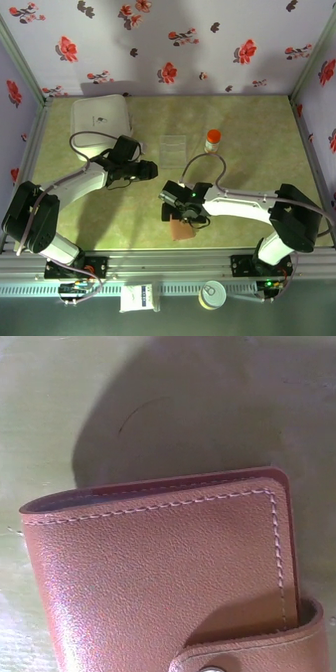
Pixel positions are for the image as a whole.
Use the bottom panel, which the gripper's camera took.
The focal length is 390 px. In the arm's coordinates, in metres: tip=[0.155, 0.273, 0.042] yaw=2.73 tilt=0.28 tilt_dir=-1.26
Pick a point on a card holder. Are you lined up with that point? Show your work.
Card holder: pixel (158, 574)
Going straight down, the gripper lands at: (172, 610)
Error right in the image: about -0.004 m
Error up in the image: about 0.010 m
Image right, in the arm's axes = (cos(yaw), sin(yaw)) = (cos(2.73), sin(2.73)) = (-0.916, 0.400)
Image up, in the arm's axes = (-sin(yaw), cos(yaw)) = (-0.400, -0.916)
Move = error right * image right + error up * image up = -0.004 * (-0.916, 0.400) + 0.010 * (-0.400, -0.916) = (0.000, -0.011) m
New position = tip + move = (0.155, 0.273) + (0.000, -0.011) = (0.155, 0.262) m
Distance to move = sqrt(0.000^2 + (-0.011)^2) = 0.011 m
Lined up (within 0.02 m)? 0.011 < 0.02, so yes
